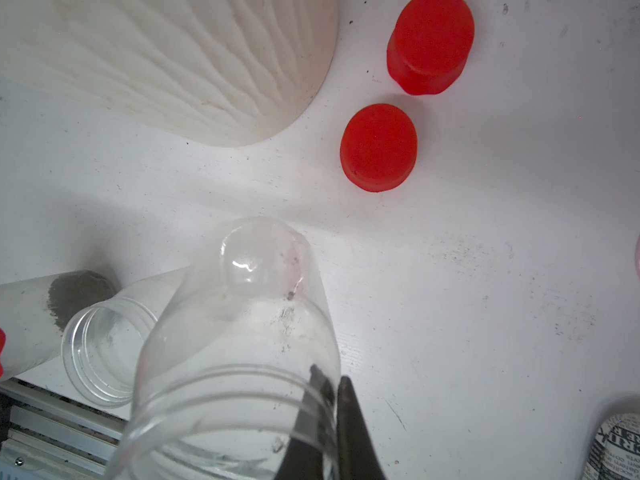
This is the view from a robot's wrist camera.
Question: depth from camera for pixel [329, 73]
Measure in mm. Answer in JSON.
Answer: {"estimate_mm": 261}

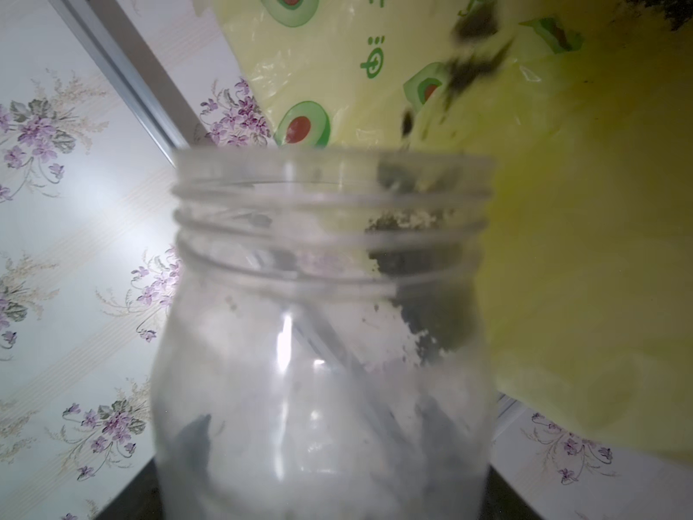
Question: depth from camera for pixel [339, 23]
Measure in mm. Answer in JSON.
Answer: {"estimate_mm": 186}

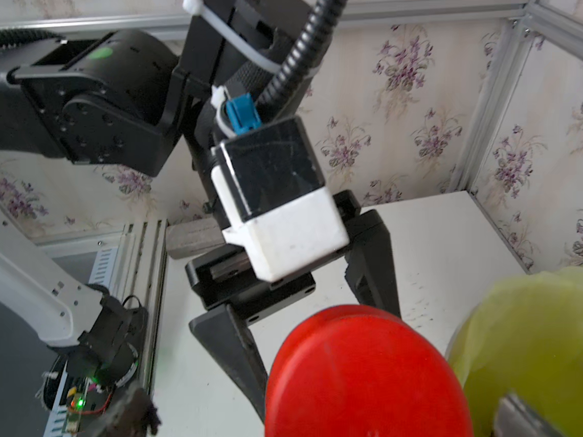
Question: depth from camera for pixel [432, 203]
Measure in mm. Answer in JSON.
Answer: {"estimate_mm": 800}

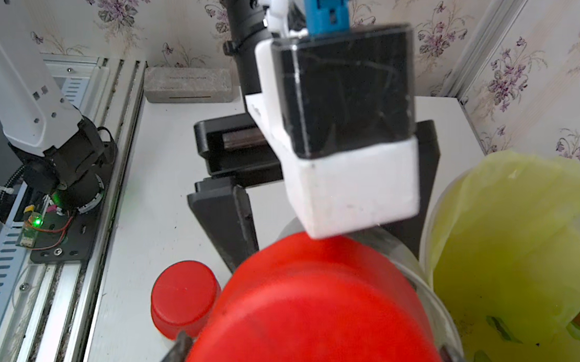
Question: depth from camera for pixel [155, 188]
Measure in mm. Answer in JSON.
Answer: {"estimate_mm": 591}

